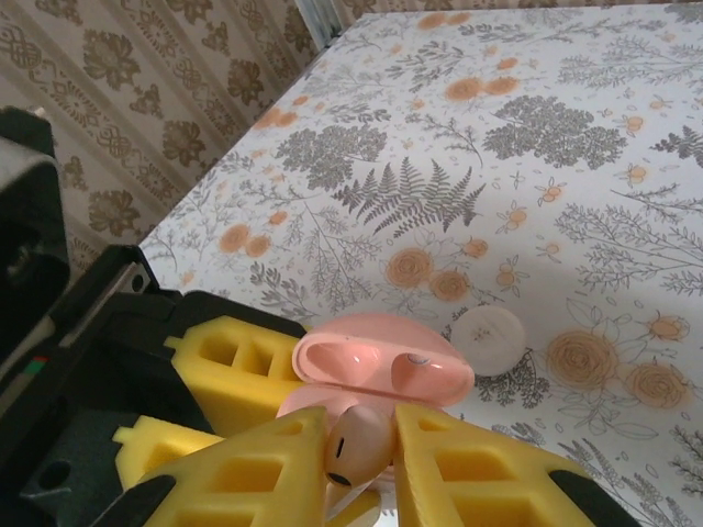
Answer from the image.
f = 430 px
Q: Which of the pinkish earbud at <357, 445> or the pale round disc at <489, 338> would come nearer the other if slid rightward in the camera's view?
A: the pinkish earbud
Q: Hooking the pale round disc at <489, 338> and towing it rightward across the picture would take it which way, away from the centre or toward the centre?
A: away from the centre
